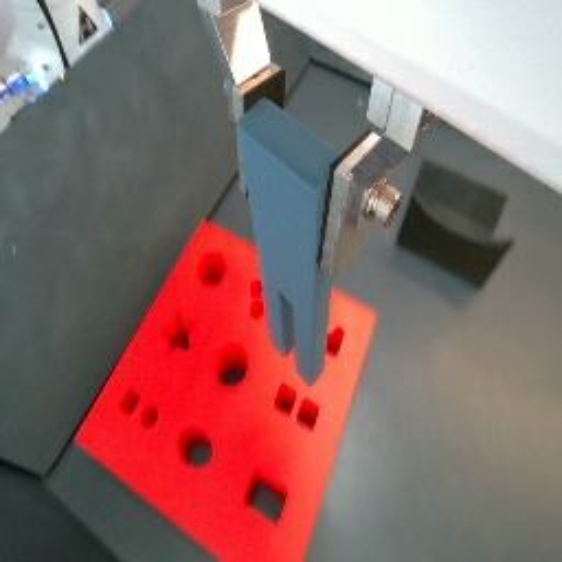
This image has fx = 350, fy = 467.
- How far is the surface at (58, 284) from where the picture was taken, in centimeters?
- 36.3 centimeters
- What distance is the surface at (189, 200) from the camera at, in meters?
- 0.468 meters
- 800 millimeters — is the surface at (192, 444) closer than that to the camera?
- yes
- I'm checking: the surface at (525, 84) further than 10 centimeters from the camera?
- no
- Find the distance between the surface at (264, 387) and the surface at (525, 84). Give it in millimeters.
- 309 millimeters
